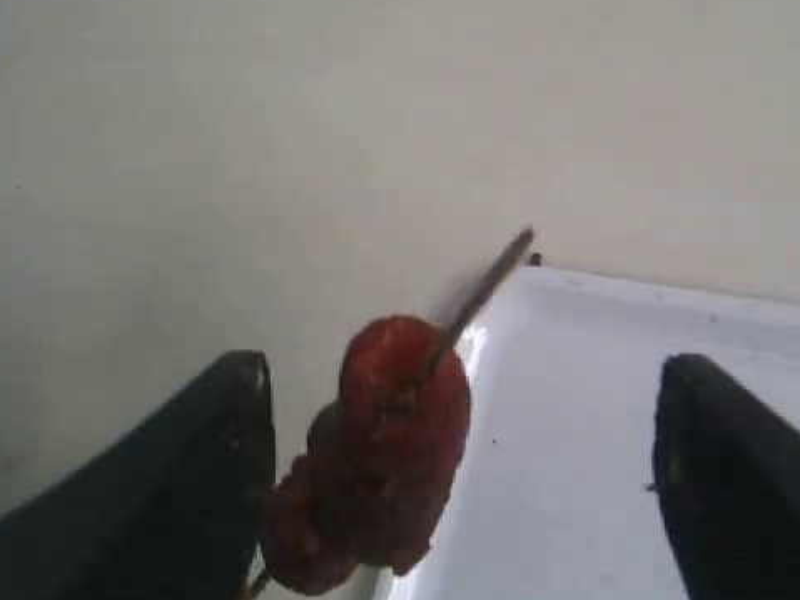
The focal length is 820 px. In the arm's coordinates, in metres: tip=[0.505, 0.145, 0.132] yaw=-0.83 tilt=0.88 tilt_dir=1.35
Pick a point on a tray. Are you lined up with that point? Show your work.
Tray: pixel (550, 532)
Going straight down, the gripper lands at: (759, 439)
Offset right in the image ≈ -0.068 m
Offset up in the image ≈ -0.029 m
Image right, in the arm's axes = (cos(yaw), sin(yaw)) = (cos(-0.83), sin(-0.83)) = (0.675, -0.738)
Image up, in the arm's axes = (-sin(yaw), cos(yaw)) = (0.738, 0.675)
Move = offset right × image right + offset up × image up = -0.068 × (0.675, -0.738) + (-0.029) × (0.738, 0.675) = (-0.067, 0.031) m
Goal = tip + move = (0.505, 0.145) + (-0.067, 0.031) = (0.438, 0.176) m
Length of the move = √((-0.067)² + 0.031²) = 0.074 m
Lined up (within 0.02 m)? 0.074 ≥ 0.02, so no
